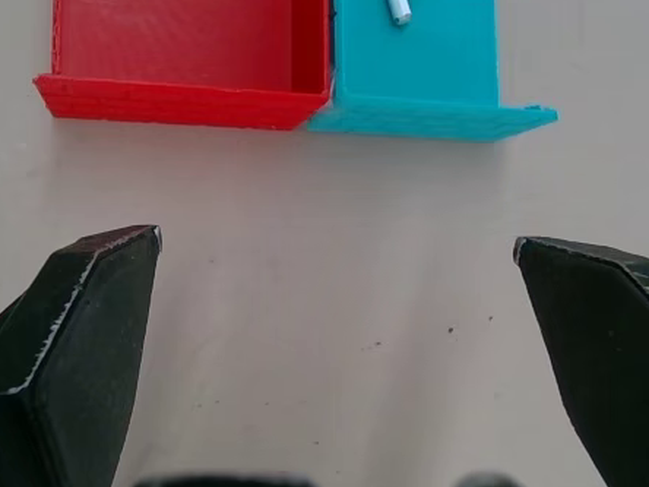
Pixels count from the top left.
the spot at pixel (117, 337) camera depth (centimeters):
8
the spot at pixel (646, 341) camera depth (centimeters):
7
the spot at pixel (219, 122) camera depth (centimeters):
16
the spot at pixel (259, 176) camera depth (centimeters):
17
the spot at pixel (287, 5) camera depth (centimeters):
17
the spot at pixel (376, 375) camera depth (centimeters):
18
